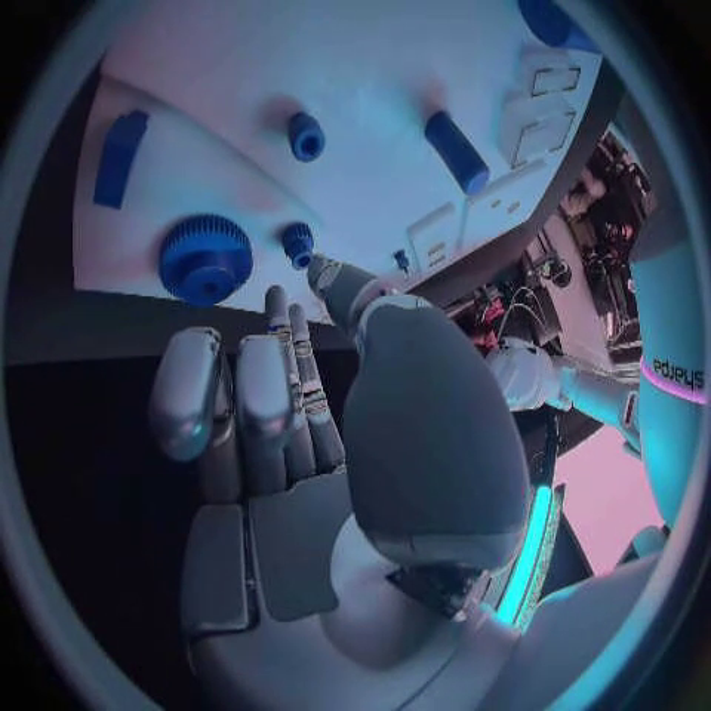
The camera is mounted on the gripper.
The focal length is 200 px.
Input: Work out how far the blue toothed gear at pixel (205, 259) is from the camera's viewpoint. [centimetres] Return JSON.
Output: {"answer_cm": 9.1}
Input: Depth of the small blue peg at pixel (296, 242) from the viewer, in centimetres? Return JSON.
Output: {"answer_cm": 11.8}
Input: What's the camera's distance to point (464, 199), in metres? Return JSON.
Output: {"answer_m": 0.154}
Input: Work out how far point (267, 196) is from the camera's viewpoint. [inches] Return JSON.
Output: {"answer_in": 3.6}
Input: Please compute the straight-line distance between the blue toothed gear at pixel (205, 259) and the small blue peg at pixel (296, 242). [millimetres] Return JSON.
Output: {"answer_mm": 57}
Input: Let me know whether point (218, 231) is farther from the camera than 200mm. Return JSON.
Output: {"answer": false}
